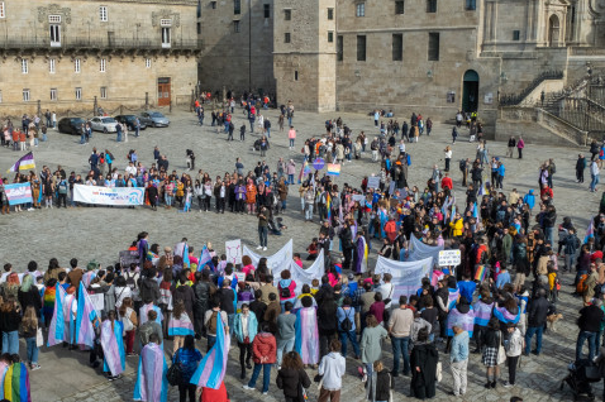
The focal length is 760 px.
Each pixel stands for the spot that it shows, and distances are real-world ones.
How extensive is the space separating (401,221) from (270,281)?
9108 millimetres

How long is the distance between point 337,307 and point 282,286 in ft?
6.39

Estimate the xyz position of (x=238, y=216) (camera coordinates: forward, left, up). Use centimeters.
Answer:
(2856, 240, -59)

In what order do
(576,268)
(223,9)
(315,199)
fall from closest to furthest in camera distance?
(576,268) < (315,199) < (223,9)

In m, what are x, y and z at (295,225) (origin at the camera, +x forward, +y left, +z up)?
(27.29, 0.26, -0.88)

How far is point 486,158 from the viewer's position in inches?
1559

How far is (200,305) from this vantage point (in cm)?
1539

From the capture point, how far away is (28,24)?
54.1m

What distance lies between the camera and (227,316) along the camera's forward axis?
14744mm

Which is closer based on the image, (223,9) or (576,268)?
(576,268)

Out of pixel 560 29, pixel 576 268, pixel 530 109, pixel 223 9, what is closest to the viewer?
pixel 576 268

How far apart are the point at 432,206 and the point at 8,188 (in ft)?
49.9

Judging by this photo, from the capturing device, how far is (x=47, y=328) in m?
15.5

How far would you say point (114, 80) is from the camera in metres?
59.4

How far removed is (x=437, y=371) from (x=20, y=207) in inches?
794

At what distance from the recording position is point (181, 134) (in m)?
47.7

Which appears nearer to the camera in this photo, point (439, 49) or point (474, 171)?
point (474, 171)

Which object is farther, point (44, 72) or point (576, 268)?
point (44, 72)

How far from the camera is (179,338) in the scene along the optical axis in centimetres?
1437

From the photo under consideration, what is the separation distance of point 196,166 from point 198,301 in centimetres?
2350

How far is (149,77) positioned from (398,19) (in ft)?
66.0

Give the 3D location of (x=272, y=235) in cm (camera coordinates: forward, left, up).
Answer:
(2603, 102, -119)

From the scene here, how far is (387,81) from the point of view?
61243 mm
